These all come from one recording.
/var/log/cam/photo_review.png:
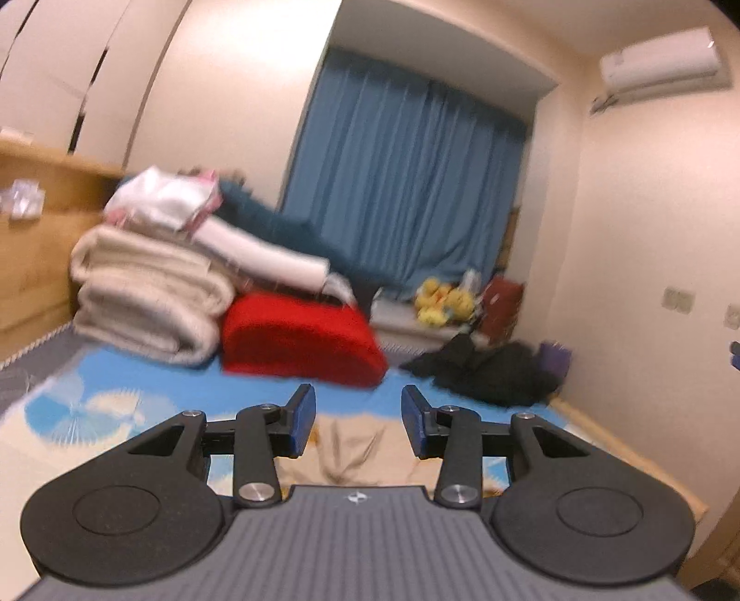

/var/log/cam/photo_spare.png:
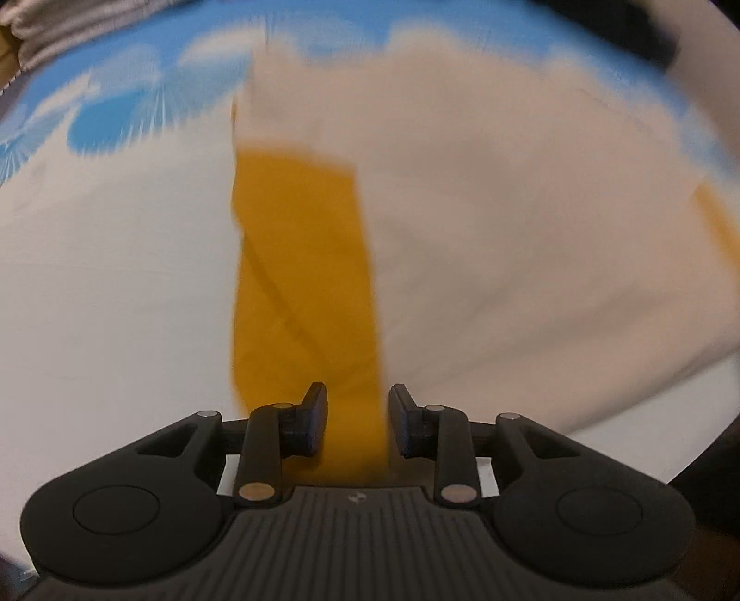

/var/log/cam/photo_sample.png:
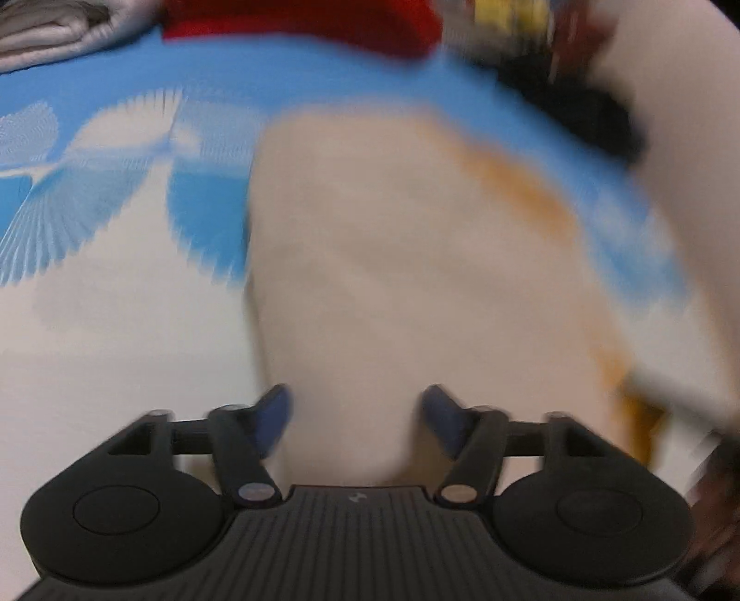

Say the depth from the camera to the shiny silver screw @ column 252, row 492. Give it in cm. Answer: 6cm, roughly.
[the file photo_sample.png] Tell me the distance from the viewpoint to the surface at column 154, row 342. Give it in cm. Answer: 23cm or so.
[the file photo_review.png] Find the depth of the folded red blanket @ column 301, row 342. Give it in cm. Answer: Somewhere near 112cm.
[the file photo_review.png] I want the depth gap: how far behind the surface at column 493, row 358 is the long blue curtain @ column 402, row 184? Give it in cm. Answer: Roughly 84cm farther from the camera.
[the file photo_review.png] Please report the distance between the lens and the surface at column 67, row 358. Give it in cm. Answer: Approximately 75cm.
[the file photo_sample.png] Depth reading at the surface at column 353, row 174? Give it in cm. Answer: Depth: 20cm.
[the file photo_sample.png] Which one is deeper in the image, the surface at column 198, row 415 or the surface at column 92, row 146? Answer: The surface at column 92, row 146, by depth.
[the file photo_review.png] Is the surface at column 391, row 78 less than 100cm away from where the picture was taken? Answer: No
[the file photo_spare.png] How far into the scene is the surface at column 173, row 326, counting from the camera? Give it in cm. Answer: 20cm from the camera.
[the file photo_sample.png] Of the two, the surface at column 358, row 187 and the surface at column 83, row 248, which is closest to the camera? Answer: The surface at column 358, row 187, it seems.
